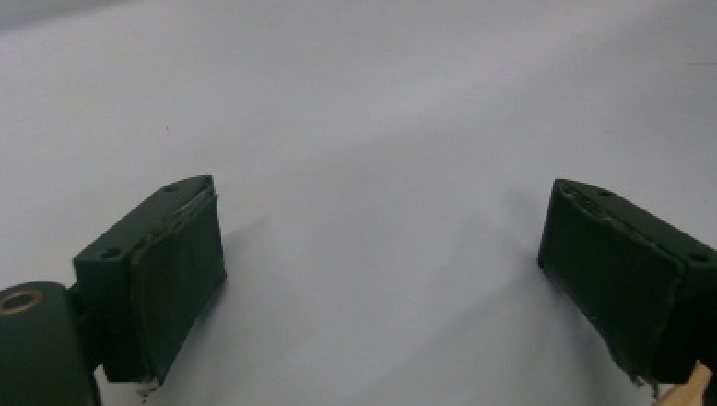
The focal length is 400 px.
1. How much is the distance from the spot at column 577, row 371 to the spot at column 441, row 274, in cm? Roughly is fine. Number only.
4
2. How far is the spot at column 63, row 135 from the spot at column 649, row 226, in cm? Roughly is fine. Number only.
16
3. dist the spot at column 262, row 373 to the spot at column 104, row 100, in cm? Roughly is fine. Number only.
11
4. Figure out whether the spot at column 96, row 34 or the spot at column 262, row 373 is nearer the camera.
spot at column 262, row 373
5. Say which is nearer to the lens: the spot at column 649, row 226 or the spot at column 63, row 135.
spot at column 649, row 226
